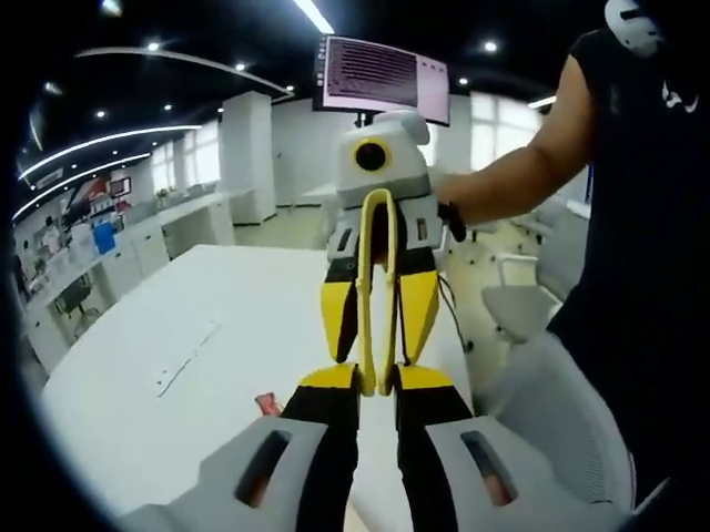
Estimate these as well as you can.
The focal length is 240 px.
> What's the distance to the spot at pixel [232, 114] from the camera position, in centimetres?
312.4 centimetres.
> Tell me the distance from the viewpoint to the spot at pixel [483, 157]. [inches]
158.0 inches.
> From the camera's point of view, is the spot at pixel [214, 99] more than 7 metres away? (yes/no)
No.
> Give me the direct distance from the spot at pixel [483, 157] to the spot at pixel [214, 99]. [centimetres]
556.1 centimetres.
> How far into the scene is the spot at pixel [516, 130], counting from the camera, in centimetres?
361.6 centimetres.
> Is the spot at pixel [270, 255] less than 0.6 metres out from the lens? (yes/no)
No.
